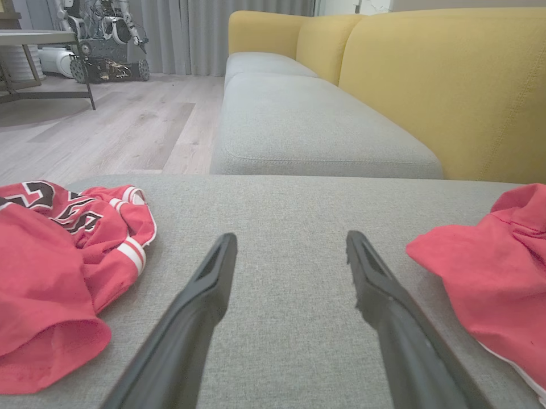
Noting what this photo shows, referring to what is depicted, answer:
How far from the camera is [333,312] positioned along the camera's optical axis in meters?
0.219

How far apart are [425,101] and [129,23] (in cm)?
308.9

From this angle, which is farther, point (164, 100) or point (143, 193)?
point (164, 100)

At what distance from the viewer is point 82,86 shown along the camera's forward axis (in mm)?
2614

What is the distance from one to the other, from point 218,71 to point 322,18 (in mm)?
1834

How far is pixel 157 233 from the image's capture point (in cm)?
30.0

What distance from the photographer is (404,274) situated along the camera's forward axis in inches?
9.97

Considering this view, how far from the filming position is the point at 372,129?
2.381ft

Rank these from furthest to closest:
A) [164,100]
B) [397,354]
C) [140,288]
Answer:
[164,100], [140,288], [397,354]

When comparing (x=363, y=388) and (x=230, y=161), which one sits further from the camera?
(x=230, y=161)

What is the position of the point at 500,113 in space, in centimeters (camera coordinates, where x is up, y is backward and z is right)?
(20.0, -57.3, 49.8)

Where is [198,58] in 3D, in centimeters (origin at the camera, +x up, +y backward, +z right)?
(174.5, -342.1, -88.2)

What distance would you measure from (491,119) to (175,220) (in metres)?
0.693

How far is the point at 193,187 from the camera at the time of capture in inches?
15.83

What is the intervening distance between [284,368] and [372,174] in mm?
531

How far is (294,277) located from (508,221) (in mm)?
211

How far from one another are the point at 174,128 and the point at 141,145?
323 millimetres

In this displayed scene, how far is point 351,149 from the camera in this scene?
639 millimetres

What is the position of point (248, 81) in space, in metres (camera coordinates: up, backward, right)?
(0.528, -1.219, -0.102)

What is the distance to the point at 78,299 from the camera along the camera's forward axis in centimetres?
20.0

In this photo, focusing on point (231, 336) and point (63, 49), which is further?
point (63, 49)

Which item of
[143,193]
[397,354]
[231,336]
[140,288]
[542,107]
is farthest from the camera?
[542,107]

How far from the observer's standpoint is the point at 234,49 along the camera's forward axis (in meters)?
2.687
